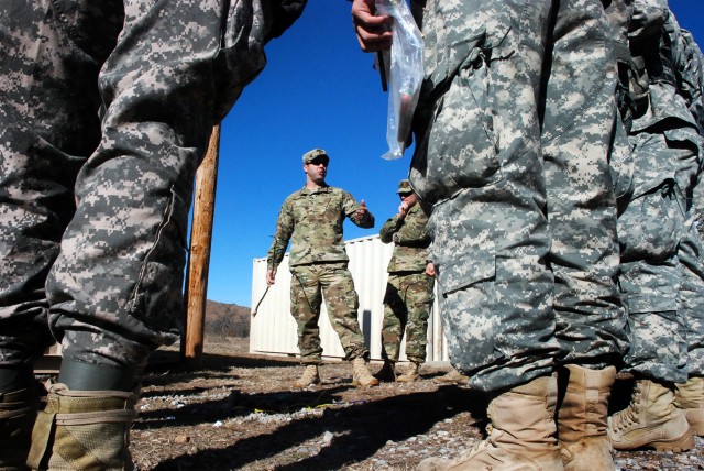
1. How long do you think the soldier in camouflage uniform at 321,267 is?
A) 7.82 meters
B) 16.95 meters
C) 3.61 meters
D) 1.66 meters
D)
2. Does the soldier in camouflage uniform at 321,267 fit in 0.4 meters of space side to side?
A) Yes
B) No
B)
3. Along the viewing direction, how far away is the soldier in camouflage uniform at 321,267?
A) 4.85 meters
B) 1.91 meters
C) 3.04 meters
A)
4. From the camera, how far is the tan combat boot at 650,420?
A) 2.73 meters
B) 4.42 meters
A)
